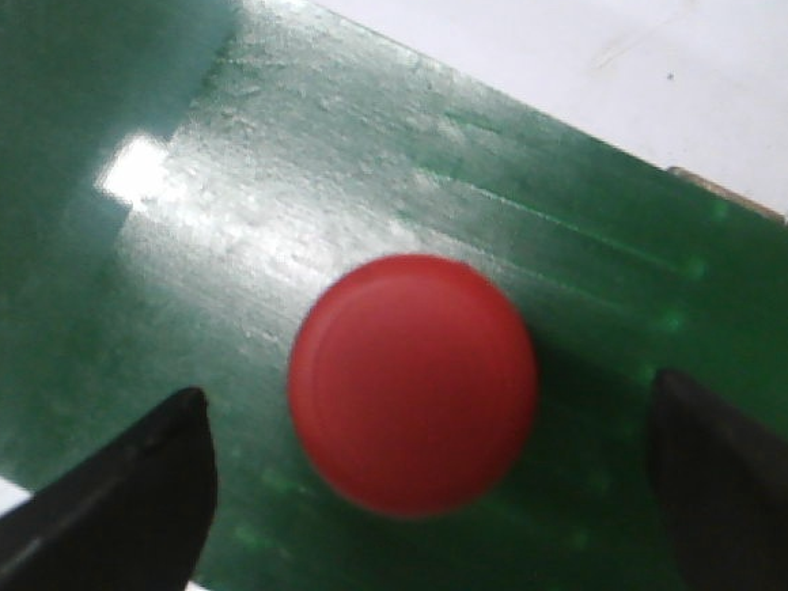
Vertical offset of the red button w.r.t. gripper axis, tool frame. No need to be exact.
9 mm up
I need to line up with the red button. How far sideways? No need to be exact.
5 mm left
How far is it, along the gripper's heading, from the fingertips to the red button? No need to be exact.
6 mm
